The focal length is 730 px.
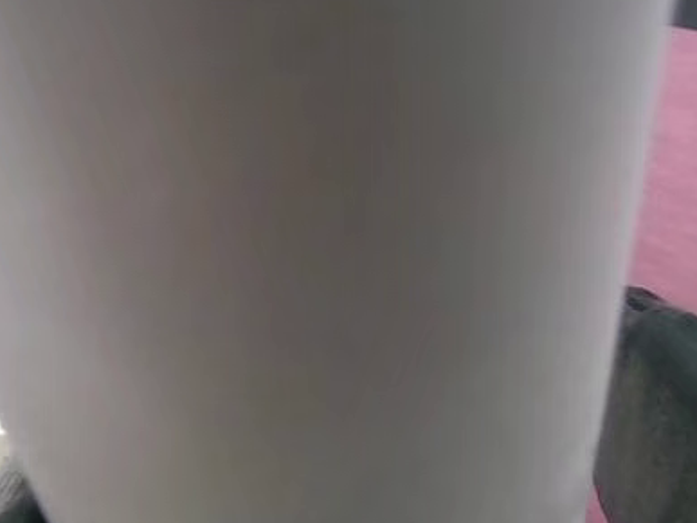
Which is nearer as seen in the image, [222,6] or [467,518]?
[222,6]

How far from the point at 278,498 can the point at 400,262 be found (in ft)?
0.079

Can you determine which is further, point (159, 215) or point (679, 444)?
point (679, 444)

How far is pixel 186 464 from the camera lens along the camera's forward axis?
2.30 inches

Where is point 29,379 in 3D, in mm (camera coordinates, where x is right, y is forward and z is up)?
(-26, 58, -9)

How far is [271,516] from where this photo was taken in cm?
6.1

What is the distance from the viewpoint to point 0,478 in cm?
7.6

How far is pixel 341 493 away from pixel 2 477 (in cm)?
3.9

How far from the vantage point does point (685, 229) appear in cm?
28.1

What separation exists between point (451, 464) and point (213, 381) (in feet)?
0.068

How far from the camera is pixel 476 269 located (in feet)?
0.167

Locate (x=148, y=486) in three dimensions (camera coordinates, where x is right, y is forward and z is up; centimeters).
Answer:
(-1.7, 6.1, -1.9)

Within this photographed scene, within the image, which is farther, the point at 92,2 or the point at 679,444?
the point at 679,444

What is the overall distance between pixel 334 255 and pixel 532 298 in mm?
16

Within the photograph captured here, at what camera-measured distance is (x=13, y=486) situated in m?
0.072

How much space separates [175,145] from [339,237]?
0.012 metres

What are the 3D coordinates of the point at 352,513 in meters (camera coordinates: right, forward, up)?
(0.000, 0.061, -0.021)

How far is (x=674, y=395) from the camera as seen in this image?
0.070m

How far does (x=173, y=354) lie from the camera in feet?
0.172

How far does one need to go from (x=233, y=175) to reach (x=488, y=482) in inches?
1.37

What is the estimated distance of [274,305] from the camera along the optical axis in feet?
0.165
